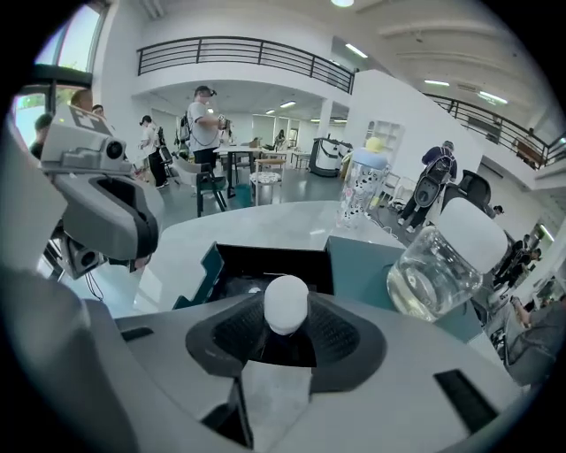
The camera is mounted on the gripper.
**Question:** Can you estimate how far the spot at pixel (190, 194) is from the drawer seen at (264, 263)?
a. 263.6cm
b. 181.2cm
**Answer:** a. 263.6cm

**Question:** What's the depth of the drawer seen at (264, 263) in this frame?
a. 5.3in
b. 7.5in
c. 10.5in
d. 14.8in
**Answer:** b. 7.5in

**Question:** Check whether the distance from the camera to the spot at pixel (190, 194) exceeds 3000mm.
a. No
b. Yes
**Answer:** a. No

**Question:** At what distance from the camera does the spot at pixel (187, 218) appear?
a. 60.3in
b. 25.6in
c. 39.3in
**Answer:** a. 60.3in

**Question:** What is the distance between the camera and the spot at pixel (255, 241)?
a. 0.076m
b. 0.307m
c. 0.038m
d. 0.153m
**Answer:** b. 0.307m

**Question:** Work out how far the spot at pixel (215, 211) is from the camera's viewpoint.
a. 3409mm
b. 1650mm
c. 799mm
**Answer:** b. 1650mm

